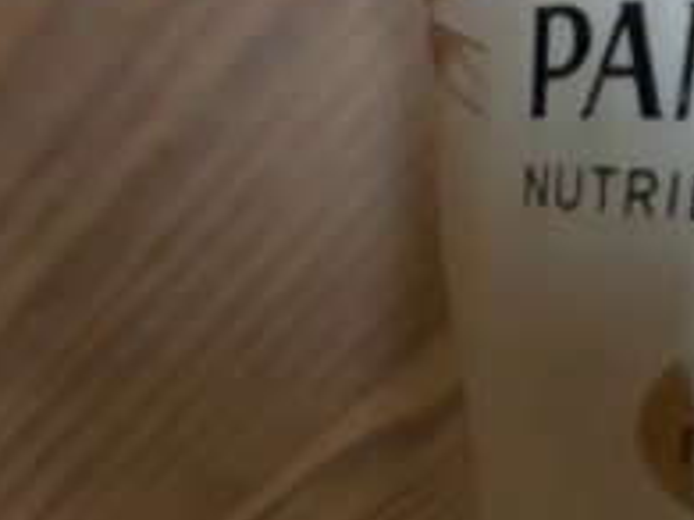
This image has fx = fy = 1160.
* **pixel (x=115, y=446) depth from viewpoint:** 28.5 centimetres.
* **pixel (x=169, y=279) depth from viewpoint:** 28.5 centimetres.
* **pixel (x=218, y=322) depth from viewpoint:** 28.3 centimetres.
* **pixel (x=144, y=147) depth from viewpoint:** 28.6 centimetres.
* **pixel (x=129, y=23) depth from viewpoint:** 28.7 centimetres.
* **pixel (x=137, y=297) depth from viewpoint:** 28.6 centimetres.
